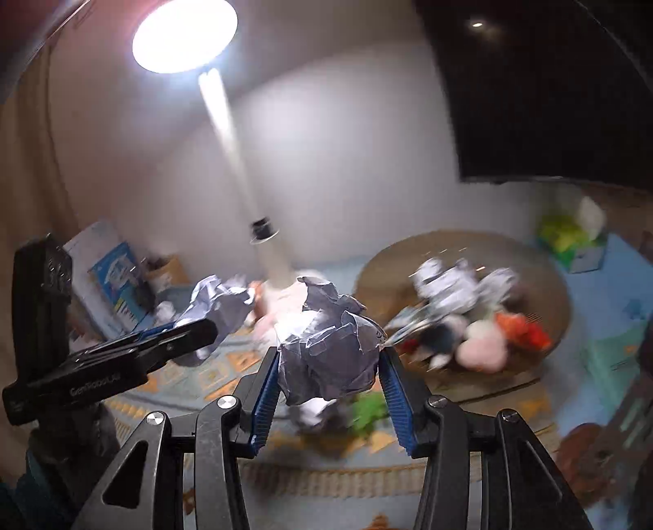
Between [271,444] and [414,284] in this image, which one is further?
[414,284]

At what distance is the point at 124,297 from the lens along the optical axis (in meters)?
0.50

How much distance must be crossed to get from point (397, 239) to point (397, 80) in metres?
0.30

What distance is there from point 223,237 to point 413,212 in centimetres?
38.7

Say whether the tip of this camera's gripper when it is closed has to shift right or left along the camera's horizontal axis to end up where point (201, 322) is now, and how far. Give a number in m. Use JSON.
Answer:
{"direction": "left", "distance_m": 0.086}

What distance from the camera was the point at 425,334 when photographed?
24.6cm

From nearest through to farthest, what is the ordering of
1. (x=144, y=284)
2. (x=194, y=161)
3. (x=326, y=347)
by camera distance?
(x=326, y=347), (x=194, y=161), (x=144, y=284)

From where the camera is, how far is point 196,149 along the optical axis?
1.285 feet

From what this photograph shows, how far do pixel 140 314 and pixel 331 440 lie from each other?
0.63 metres

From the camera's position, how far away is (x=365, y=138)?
363 mm

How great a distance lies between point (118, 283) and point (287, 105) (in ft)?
1.91

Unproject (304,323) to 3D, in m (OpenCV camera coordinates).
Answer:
(-0.011, 0.016, 0.114)

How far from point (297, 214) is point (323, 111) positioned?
198 millimetres

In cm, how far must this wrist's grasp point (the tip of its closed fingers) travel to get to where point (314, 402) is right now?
9.8

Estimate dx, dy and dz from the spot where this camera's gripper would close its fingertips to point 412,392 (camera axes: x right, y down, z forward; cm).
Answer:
(2.8, 0.0, -4.9)

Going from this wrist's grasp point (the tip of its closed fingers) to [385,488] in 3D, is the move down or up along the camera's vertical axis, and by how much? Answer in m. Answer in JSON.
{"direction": "down", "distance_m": 0.139}

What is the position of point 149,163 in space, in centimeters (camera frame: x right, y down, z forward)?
(-40.7, -28.3, 40.5)

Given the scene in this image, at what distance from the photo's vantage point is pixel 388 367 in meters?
0.10

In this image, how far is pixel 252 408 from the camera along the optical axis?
74mm

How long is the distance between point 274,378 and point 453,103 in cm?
35.5

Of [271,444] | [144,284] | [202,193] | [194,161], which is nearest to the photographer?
[271,444]

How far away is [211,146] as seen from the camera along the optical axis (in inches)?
15.29

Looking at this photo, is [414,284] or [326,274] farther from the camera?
[326,274]

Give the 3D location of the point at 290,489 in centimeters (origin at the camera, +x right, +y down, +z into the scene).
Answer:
(-3.8, 19.2, 18.1)

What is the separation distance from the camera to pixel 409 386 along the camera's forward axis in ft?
0.27

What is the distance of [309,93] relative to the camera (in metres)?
0.33

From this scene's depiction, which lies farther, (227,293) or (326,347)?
(227,293)
